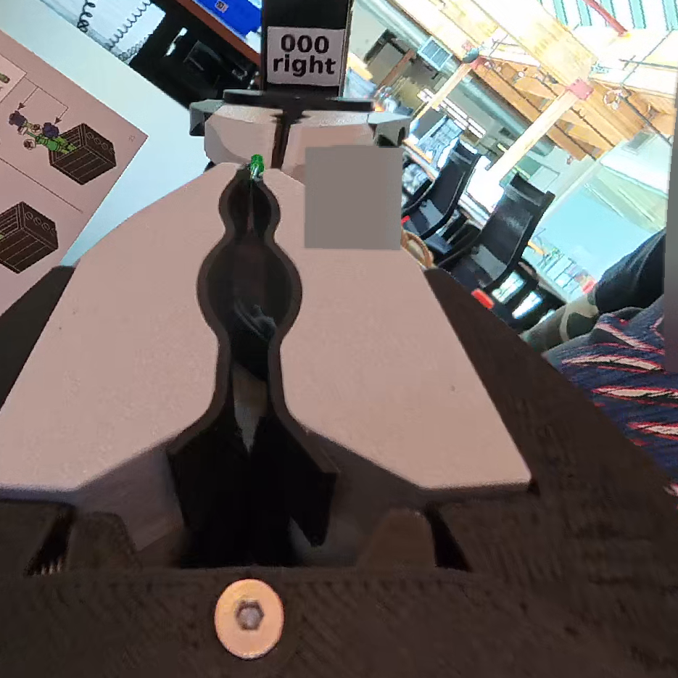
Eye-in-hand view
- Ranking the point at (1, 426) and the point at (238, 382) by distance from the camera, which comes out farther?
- the point at (238, 382)
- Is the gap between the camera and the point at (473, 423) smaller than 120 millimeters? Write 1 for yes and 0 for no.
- 1
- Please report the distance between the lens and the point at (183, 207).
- around 104 millimeters
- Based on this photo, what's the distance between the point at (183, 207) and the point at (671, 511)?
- around 82 millimeters
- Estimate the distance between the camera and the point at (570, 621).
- around 59 millimeters
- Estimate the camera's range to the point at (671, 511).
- around 72 millimeters
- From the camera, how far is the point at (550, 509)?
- around 70 millimeters
